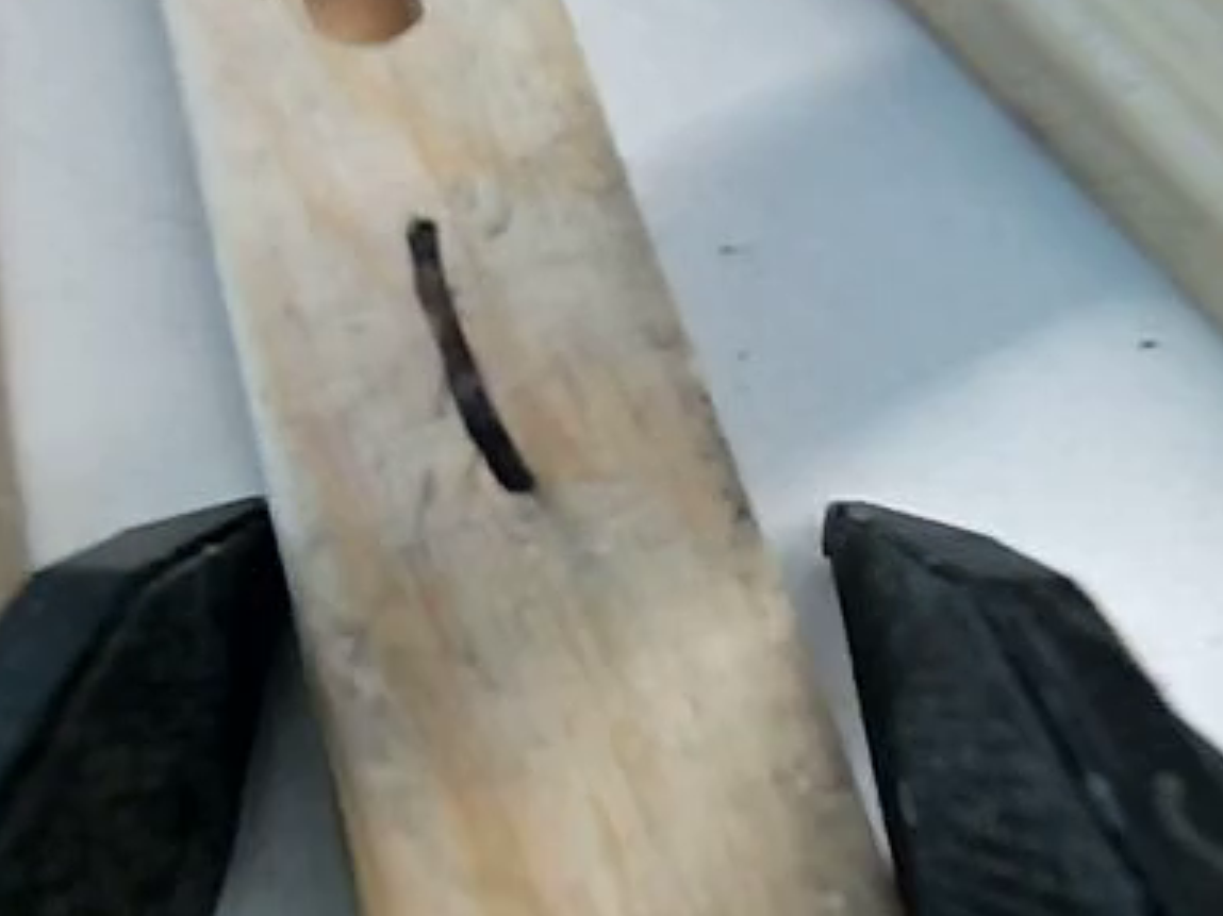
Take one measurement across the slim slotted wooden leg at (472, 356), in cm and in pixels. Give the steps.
Actual size ≈ 3.8 cm
Edges: (252, 405), (673, 313)
Size in pixels = √((673 − 252)² + (405 − 313)²) = 431 px
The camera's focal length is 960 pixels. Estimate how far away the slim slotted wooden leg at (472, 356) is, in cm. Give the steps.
Distance from the camera = focal length × actual size ÷ size in pixels = 960 × 3.8 ÷ 431 = 8.5 cm
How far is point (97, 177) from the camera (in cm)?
11.1
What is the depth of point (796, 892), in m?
0.07
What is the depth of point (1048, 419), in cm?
10.3
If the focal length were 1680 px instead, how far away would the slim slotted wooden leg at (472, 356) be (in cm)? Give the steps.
Distance from the camera = focal length × actual size ÷ size in pixels = 1680 × 3.8 ÷ 431 = 14.8 cm
